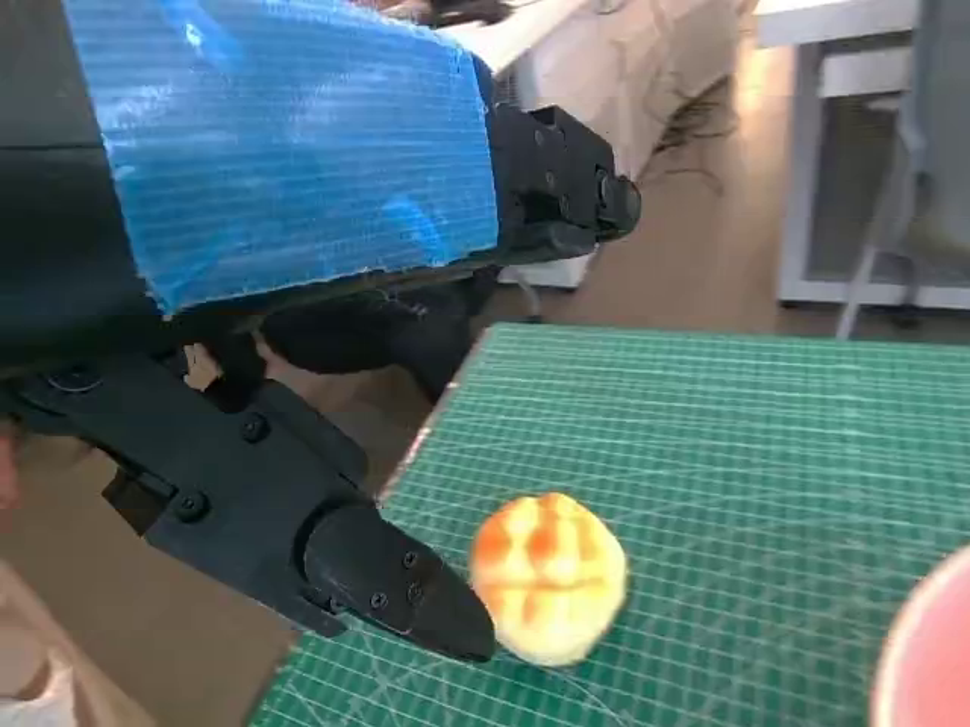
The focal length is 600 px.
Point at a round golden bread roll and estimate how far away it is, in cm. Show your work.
Pixel: (549, 576)
Endpoints: (514, 499), (588, 653)
Apparent size = √((588 - 514)² + (653 - 499)²) = 171 px
Actual size ≈ 7.7 cm
Depth = focal length × actual size / apparent size = 600 × 7.7 / 171 = 27.0 cm
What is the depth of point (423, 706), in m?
0.274
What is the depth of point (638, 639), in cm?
27.5
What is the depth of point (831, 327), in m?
1.397
